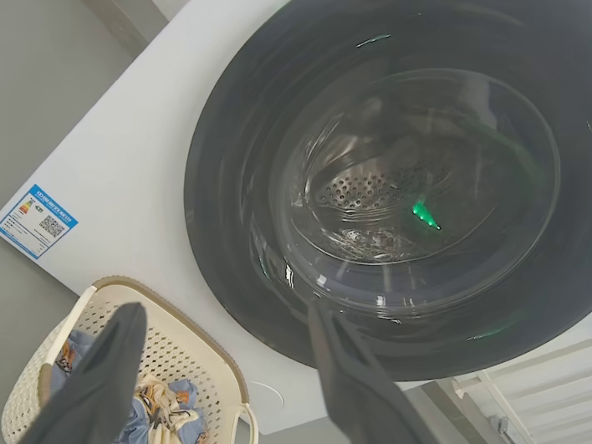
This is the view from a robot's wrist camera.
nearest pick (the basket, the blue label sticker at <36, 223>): blue label sticker
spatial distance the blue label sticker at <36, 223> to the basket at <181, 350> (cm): 26.4
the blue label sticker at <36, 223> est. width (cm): 6.5
